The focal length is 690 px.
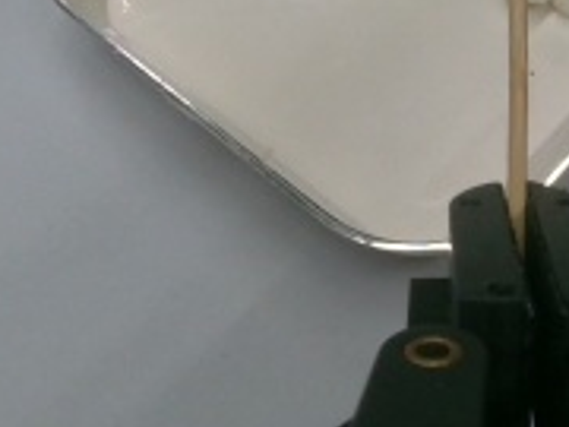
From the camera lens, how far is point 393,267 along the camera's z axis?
15.2 cm

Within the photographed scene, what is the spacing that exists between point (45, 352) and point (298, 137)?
73 mm

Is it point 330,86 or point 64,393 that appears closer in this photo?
point 64,393

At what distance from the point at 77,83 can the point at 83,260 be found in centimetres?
5.4

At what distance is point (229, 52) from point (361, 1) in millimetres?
39

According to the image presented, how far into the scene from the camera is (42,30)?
21.1 centimetres

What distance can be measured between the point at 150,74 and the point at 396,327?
0.082m

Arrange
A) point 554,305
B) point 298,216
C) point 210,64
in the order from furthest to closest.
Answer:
point 210,64 > point 298,216 > point 554,305

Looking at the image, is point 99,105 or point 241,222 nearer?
point 241,222

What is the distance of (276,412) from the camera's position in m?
0.143

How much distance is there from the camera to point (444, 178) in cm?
15.9

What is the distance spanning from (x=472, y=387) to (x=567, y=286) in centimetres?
1.8

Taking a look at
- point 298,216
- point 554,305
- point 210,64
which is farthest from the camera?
point 210,64

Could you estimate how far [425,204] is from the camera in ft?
0.514

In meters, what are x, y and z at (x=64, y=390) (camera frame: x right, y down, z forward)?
(-0.044, 0.037, 0.156)

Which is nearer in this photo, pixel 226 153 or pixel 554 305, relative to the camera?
pixel 554 305

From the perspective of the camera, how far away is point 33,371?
160mm

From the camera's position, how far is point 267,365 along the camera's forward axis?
5.84 inches

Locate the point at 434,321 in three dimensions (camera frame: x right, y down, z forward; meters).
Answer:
(0.018, 0.013, 0.081)

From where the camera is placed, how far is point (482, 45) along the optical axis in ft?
0.573

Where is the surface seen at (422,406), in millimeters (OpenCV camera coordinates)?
(13, 18, 62)

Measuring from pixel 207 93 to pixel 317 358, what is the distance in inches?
3.06

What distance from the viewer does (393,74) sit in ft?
0.579
